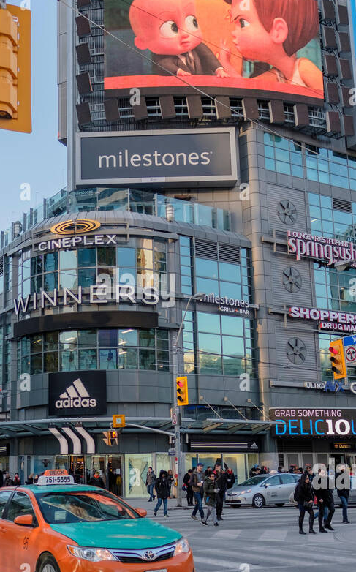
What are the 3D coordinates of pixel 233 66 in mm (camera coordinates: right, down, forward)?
(3894, -15473, 54511)

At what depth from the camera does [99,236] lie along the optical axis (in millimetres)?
43438

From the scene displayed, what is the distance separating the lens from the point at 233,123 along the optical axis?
2146 inches

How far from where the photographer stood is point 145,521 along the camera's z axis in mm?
9700

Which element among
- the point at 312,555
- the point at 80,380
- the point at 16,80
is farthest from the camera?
the point at 80,380

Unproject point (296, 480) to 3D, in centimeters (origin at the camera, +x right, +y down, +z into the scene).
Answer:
(535, 882, 3406)

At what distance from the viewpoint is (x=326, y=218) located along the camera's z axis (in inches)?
2194

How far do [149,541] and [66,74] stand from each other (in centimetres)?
5764

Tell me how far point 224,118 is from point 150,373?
2033 centimetres

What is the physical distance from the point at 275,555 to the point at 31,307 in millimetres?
31829

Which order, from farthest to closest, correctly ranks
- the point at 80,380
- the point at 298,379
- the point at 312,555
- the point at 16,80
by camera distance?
the point at 298,379 → the point at 80,380 → the point at 312,555 → the point at 16,80

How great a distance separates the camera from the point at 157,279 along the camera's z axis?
4504 centimetres

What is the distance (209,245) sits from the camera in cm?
4868

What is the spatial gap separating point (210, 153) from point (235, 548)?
4002 centimetres

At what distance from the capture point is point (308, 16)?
192 feet

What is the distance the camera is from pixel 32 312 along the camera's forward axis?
4484cm

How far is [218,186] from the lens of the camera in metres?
53.4

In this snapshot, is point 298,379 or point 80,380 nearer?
point 80,380

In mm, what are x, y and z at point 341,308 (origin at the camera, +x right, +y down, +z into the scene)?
(11640, 1623, 54440)

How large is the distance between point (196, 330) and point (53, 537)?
37.8m

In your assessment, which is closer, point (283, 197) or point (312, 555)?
point (312, 555)

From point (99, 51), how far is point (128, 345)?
82.0ft

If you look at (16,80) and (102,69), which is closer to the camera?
(16,80)
